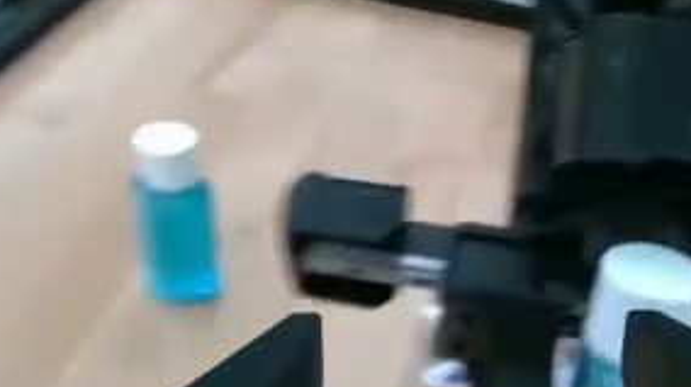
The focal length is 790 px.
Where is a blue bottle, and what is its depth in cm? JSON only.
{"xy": [176, 203], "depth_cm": 32.8}
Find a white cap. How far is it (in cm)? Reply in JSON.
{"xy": [650, 278], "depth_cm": 16.5}
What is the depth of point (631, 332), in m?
0.10
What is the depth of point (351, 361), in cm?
35.2
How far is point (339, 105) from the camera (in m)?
0.50
